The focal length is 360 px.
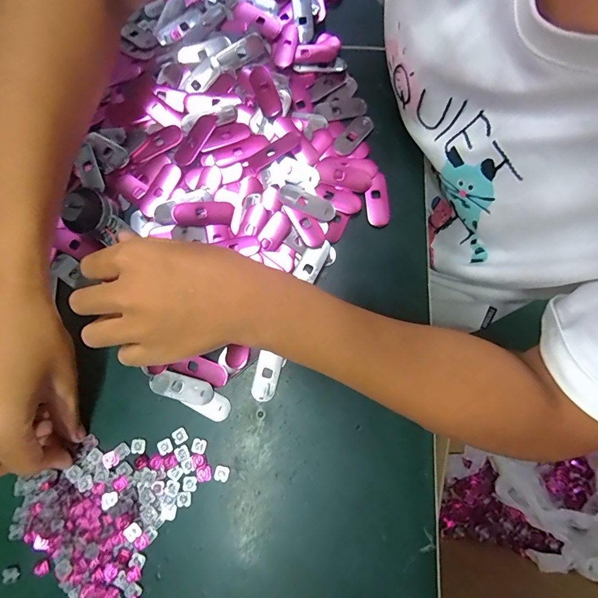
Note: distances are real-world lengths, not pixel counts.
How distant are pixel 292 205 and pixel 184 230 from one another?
90 mm

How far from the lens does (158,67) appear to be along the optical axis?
0.328 meters

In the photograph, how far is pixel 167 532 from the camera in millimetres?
260

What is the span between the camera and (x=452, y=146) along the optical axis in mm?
271

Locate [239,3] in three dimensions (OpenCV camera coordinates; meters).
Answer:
(-0.056, -0.278, 0.340)

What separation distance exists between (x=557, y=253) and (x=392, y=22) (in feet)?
0.668

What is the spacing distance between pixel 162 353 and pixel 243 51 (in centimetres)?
28.0

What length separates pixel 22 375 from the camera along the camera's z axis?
0.207 meters

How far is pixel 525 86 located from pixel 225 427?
11.58 inches

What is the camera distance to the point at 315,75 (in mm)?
333

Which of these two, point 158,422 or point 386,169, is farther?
point 386,169

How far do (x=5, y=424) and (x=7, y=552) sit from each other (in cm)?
13.6

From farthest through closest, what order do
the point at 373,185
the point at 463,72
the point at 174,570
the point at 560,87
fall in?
the point at 373,185
the point at 174,570
the point at 463,72
the point at 560,87

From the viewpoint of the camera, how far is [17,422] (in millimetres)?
203

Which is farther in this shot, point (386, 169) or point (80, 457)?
point (386, 169)

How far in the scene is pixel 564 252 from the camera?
23.7cm

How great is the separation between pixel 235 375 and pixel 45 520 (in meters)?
0.166

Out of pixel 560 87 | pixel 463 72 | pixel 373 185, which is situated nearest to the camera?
pixel 560 87

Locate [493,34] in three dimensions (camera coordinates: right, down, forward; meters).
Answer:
(0.110, -0.149, 0.204)

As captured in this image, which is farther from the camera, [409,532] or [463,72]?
[409,532]

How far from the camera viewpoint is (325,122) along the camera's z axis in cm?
31.8

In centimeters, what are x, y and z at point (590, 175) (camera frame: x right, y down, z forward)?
(16.5, -7.0, 20.5)

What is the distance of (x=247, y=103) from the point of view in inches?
12.54
